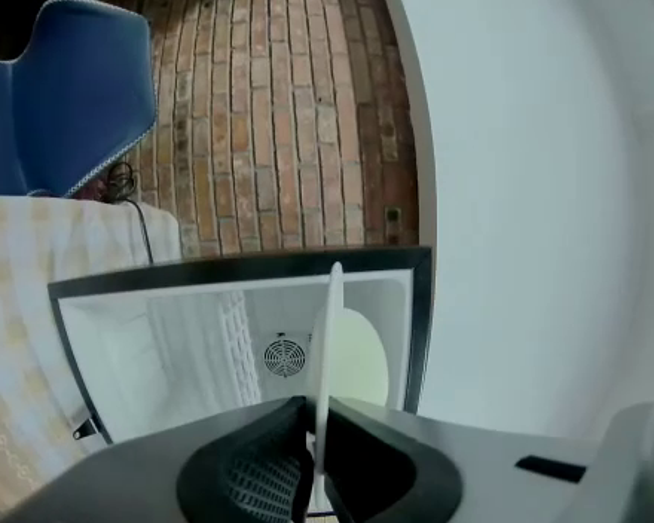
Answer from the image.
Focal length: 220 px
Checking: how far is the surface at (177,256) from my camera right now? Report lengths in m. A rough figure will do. 0.56 metres
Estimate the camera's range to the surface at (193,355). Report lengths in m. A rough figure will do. 0.38 metres
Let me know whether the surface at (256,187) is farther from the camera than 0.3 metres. yes
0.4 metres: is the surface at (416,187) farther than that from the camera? yes
